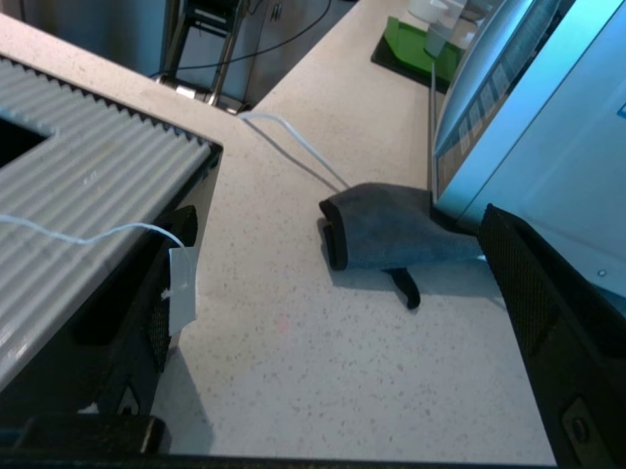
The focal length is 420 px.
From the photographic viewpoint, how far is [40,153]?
0.436ft

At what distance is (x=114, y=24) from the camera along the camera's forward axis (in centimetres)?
155.4

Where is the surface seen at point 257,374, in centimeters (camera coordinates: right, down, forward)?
(-3.6, 9.2, 27.4)

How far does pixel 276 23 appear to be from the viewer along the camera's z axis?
1410 mm

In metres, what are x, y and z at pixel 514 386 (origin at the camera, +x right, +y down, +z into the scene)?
(0.157, 0.118, 0.325)

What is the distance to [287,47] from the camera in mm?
1471

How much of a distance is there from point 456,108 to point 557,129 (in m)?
0.125

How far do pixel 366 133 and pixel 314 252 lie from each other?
25.3cm

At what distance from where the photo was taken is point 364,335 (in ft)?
1.061

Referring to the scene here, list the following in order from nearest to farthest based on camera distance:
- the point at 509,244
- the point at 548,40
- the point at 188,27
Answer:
1. the point at 509,244
2. the point at 548,40
3. the point at 188,27

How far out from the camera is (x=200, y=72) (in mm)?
1385

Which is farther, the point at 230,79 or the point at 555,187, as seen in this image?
the point at 230,79

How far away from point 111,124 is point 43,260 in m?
0.068

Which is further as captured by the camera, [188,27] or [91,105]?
[188,27]

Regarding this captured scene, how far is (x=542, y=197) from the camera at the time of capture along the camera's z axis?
1.302ft

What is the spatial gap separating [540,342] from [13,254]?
13.0 centimetres

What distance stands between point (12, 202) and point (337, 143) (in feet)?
1.405

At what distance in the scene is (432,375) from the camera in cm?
31.3

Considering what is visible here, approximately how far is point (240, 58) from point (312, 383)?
134.4cm

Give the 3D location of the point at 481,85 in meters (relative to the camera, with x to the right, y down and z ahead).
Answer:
(0.177, -0.157, 0.440)

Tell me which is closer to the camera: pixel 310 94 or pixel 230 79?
pixel 310 94

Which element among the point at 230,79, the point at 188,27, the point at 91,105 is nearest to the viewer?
the point at 91,105

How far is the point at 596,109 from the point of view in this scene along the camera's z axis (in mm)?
345
